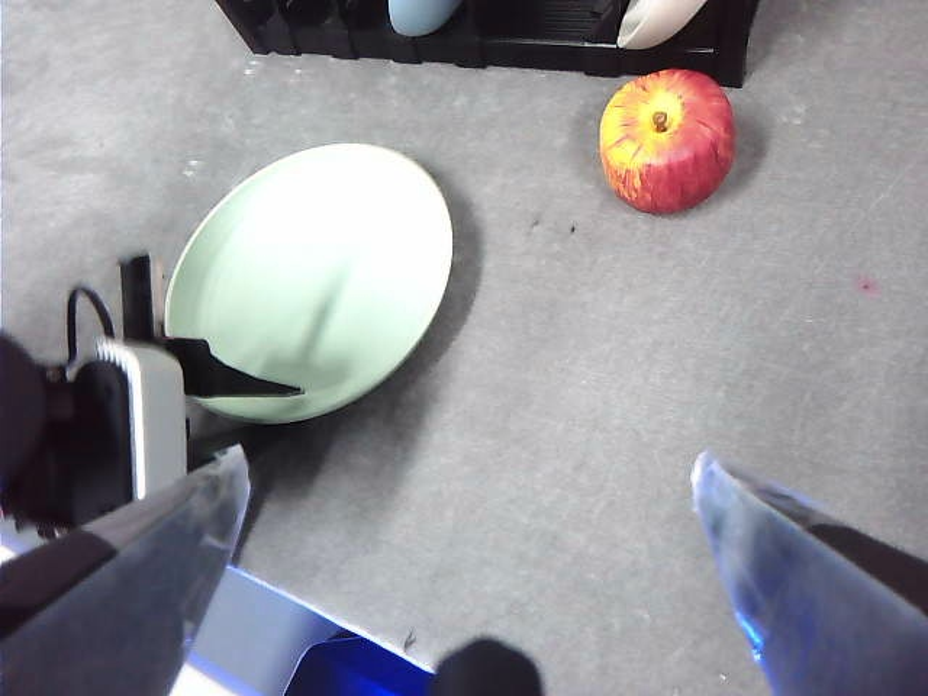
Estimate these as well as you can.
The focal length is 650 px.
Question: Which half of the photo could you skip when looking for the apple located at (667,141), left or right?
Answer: Left.

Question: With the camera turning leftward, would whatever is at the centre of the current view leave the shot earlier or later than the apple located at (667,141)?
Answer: Later.

